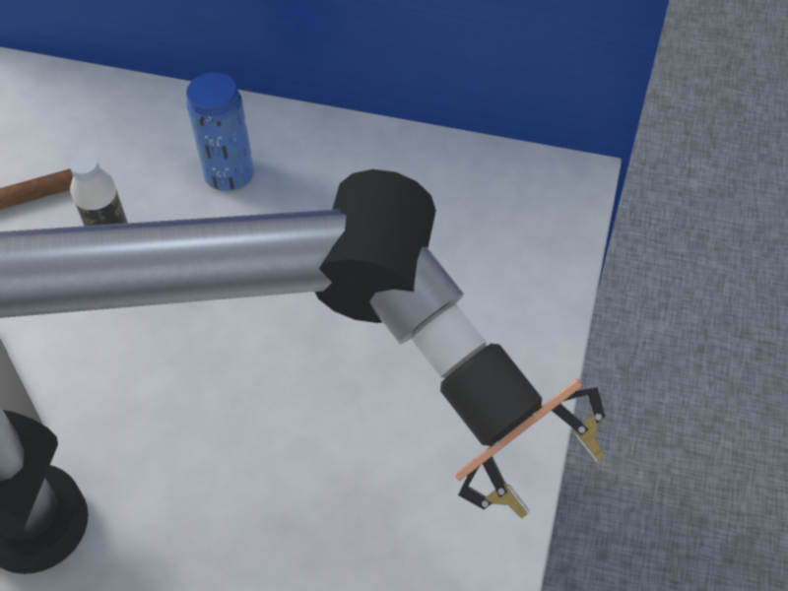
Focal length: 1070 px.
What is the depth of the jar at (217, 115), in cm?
133.1
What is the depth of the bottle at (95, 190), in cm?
116.7
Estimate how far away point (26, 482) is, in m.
0.943
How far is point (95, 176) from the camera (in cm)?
117.7
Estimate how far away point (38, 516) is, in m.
1.002
